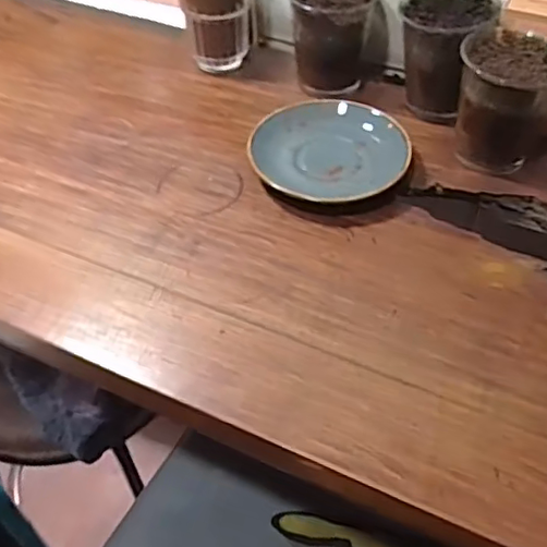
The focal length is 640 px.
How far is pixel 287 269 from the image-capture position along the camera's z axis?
504 millimetres

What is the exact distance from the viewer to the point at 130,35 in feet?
2.503

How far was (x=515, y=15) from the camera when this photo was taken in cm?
54.5

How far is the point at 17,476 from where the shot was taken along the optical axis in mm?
1192

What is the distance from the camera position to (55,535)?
1.227m

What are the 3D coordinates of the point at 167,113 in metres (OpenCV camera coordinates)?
(-0.108, -0.162, 0.648)

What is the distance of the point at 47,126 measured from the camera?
2.083ft

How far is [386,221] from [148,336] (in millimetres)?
217

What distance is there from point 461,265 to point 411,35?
0.224m

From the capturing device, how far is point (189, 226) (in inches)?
21.01

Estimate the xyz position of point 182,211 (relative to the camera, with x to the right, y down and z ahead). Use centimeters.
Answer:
(-7.8, -5.3, 54.5)

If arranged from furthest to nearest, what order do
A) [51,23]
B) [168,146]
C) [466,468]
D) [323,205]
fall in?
[51,23] > [168,146] > [323,205] > [466,468]

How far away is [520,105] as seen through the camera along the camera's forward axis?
1.722ft

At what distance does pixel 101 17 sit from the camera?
0.778 metres

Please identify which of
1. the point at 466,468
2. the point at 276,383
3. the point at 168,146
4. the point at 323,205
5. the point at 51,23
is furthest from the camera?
the point at 51,23

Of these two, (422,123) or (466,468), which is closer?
(466,468)

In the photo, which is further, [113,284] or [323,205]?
[323,205]

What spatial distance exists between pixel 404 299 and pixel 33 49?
532mm

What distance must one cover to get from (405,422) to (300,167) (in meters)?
0.257

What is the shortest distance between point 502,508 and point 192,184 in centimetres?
35.6

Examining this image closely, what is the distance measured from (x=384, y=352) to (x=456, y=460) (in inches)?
3.39

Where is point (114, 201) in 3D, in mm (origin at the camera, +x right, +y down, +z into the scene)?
(-137, -63, 554)

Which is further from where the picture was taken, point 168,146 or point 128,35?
point 128,35
